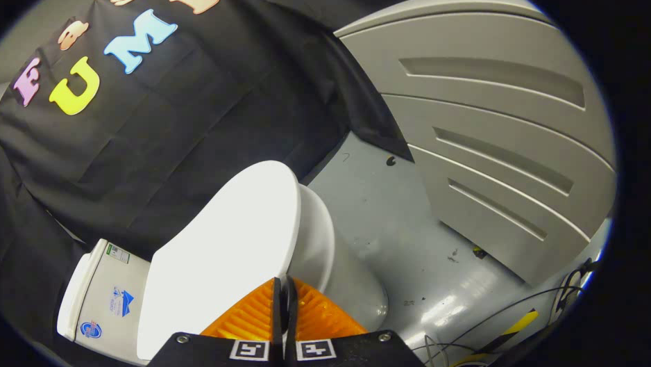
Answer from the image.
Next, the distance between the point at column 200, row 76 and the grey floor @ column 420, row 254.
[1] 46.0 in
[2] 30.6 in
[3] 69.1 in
1
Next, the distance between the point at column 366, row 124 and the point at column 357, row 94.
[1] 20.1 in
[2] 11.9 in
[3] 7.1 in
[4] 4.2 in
3
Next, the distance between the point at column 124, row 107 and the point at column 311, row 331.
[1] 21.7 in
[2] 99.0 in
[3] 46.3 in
3
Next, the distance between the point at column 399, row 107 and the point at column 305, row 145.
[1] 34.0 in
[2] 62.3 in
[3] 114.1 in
1
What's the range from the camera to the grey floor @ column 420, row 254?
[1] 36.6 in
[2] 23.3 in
2
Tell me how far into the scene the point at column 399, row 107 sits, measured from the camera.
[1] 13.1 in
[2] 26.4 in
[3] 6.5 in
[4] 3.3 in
1
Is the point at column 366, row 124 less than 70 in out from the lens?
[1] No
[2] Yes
2
